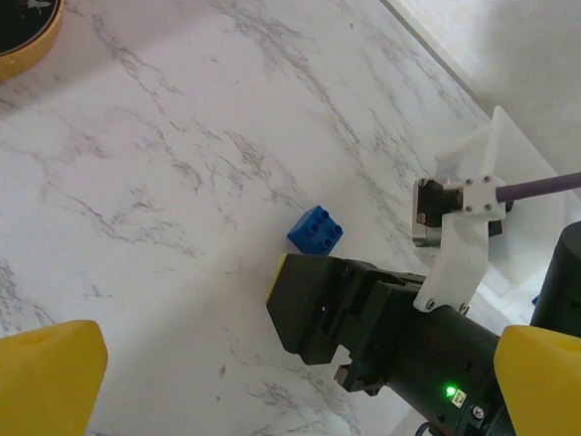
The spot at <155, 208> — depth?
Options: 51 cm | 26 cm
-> 26 cm
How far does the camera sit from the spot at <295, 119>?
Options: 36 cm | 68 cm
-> 36 cm
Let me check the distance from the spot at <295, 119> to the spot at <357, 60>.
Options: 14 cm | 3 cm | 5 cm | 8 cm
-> 14 cm
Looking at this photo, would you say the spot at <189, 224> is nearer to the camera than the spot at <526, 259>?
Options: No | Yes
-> Yes
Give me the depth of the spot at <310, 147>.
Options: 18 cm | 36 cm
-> 36 cm
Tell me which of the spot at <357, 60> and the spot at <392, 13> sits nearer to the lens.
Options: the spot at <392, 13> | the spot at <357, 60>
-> the spot at <357, 60>
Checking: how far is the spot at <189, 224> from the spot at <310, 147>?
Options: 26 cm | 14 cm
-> 14 cm
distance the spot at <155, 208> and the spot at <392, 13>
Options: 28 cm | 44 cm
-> 44 cm
